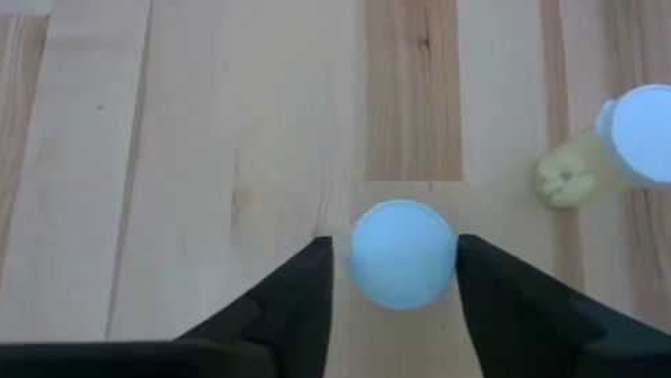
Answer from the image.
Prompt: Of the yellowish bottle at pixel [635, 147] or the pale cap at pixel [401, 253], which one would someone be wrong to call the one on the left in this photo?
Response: the yellowish bottle

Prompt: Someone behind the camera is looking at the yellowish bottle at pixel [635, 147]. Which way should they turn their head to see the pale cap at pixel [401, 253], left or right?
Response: left

